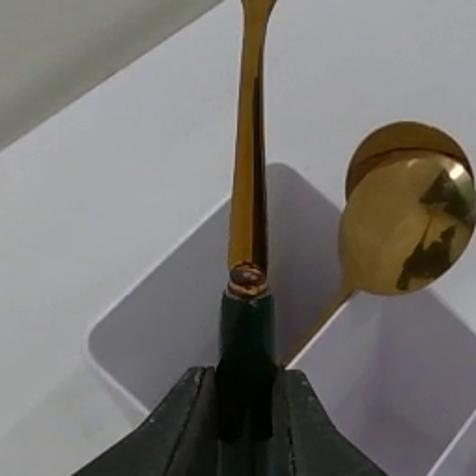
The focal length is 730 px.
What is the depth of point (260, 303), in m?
0.132
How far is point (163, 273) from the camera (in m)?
0.228
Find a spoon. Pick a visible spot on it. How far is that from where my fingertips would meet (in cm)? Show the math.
Where the fingertips would meet: at (243, 385), depth ≈ 14.9 cm
Spoon: at (409, 215), depth ≈ 21.8 cm
Ahead = object depth − fingertip depth = 21.8 − 14.9 = 6.9 cm
Right of the fingertips ≈ 4.7 cm
Down from the fingertips ≈ -4.3 cm
Distance = √(ahead² + right² + down²) = √(6.9² + 4.7² + (-4.3)²) = 9.4 cm
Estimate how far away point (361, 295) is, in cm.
23.1
